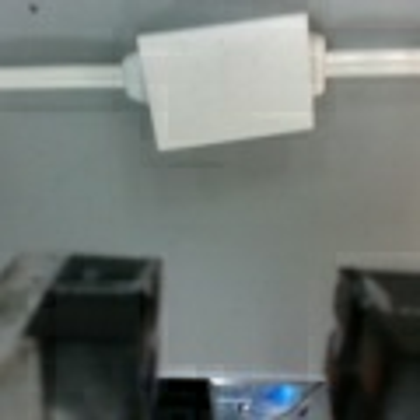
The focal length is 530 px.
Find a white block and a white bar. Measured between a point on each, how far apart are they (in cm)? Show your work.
White block: at (222, 82), depth ≈ 14.2 cm
White bar: at (386, 64), depth ≈ 14.8 cm
Gap in the image plane ≈ 4.6 cm
Depth gap = 14.8 - 14.2 = 0.6 cm
Straight-line distance = √(gap in the image plane² + depth gap²) = √(4.6² + 0.6²) = 4.6 cm
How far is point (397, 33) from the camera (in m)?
0.155
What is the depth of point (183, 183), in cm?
18.5
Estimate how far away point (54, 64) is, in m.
0.171
